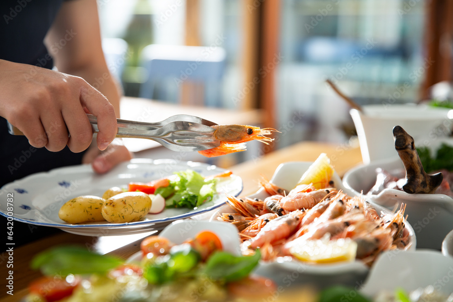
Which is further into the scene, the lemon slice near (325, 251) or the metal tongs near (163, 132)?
That would be the metal tongs.
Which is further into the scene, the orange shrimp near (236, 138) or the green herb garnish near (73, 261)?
That would be the orange shrimp.
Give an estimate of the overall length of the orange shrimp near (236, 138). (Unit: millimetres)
Approximately 100 millimetres.
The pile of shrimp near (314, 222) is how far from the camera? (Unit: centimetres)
54.4 centimetres, roughly.
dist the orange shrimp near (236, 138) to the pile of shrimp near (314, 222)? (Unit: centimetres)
It comes to 17.4 centimetres.
